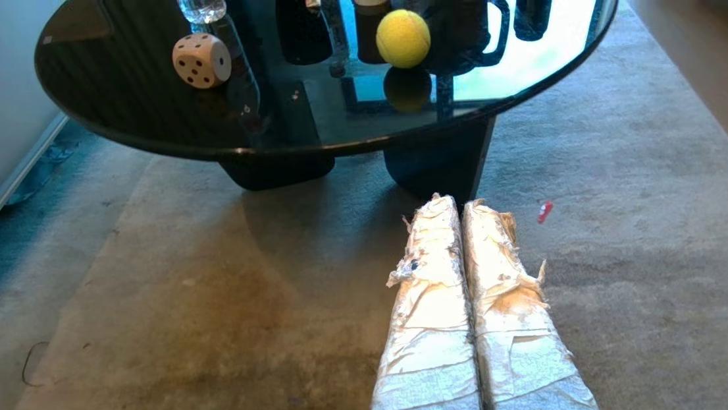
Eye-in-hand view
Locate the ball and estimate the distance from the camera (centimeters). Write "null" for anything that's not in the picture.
(x=403, y=38), 50.0 centimeters

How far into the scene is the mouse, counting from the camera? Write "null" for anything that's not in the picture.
null

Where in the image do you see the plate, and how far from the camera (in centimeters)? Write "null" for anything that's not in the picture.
null

